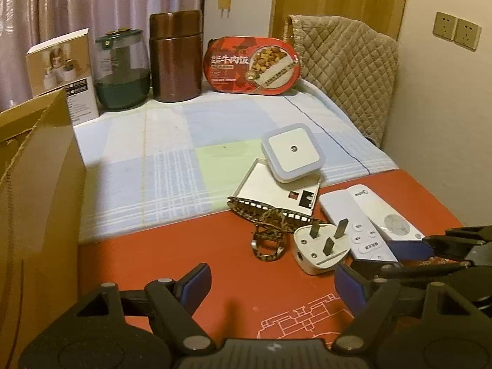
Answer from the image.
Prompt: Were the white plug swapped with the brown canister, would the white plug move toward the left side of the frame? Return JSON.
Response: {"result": "yes"}

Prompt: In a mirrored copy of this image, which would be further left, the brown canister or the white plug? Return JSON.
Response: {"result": "the white plug"}

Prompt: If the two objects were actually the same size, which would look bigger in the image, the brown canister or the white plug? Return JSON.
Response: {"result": "the white plug"}

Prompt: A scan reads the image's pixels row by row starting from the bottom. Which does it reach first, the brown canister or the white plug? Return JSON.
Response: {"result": "the white plug"}

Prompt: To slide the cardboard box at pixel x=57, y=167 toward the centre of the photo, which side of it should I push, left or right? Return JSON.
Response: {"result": "left"}

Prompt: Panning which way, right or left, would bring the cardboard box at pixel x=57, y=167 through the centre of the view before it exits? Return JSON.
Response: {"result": "left"}

